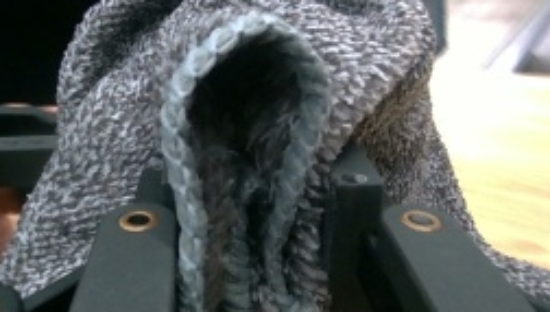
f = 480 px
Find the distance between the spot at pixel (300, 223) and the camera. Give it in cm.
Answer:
8.4 cm
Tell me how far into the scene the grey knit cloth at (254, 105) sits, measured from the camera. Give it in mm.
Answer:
86 mm
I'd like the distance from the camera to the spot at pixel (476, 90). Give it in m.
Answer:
0.498 m
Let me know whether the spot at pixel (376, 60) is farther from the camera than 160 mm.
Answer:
nope
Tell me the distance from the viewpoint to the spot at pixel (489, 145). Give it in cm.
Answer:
41.4 cm
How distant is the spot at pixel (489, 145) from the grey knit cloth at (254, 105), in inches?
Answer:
14.7 in
